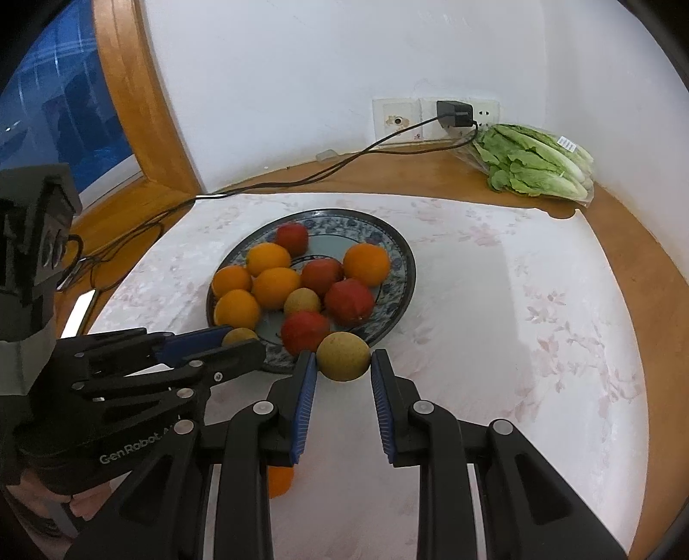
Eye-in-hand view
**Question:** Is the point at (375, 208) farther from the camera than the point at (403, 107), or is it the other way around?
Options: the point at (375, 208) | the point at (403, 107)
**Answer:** the point at (403, 107)

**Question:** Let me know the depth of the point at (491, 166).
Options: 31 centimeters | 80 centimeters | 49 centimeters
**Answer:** 31 centimeters

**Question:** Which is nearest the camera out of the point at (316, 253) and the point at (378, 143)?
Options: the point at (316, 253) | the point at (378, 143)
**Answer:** the point at (316, 253)

